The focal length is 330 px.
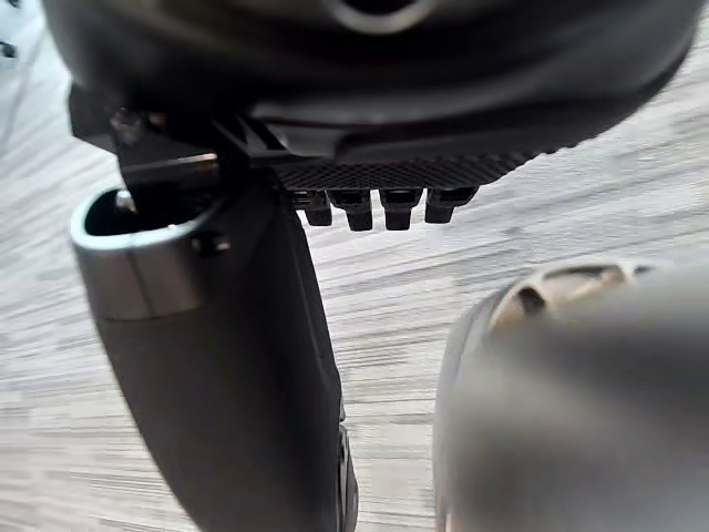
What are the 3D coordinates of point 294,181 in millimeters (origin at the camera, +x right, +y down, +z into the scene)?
(-14, -18, 68)

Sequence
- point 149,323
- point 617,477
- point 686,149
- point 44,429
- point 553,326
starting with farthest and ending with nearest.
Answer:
point 44,429 > point 686,149 > point 553,326 > point 617,477 > point 149,323

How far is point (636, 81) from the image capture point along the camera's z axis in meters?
0.046

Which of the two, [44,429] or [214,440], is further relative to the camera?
[44,429]

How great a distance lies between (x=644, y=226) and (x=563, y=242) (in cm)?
11.7

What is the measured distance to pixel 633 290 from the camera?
0.197 m

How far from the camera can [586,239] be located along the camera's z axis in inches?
21.72

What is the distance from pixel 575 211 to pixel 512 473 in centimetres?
52.1

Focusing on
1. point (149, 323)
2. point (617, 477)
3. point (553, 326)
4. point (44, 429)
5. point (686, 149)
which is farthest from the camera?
point (44, 429)

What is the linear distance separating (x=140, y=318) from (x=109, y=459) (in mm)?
1064

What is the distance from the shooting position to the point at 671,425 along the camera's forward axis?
0.449 feet

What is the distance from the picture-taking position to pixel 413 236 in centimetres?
65.5

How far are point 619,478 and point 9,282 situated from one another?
147.4 cm

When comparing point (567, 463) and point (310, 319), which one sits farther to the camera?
point (567, 463)

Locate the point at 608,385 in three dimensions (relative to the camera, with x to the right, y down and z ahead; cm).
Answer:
(11.3, 5.3, 15.4)

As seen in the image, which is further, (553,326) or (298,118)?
(553,326)

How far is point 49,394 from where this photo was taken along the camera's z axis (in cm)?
88.8

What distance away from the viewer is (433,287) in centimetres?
62.8

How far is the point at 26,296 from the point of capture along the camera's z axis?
971 millimetres

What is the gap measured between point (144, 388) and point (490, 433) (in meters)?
0.189

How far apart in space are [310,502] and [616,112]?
0.287 feet

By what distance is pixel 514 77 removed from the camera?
4.1cm

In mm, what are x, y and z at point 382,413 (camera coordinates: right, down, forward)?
(37, 269, 625)
